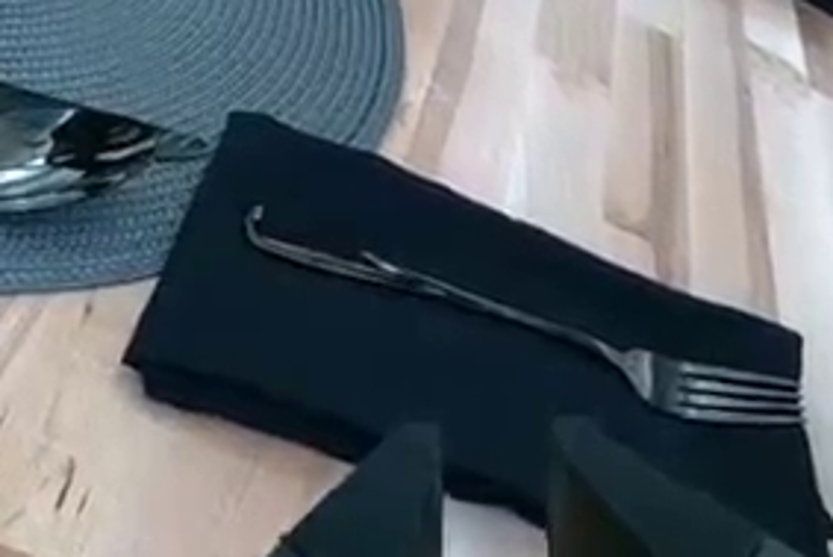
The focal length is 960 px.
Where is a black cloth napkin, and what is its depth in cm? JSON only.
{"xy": [322, 358], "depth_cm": 29.3}
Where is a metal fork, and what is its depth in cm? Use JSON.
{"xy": [693, 390], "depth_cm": 34.8}
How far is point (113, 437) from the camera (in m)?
0.257
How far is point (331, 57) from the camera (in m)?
0.395
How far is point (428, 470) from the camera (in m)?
0.090
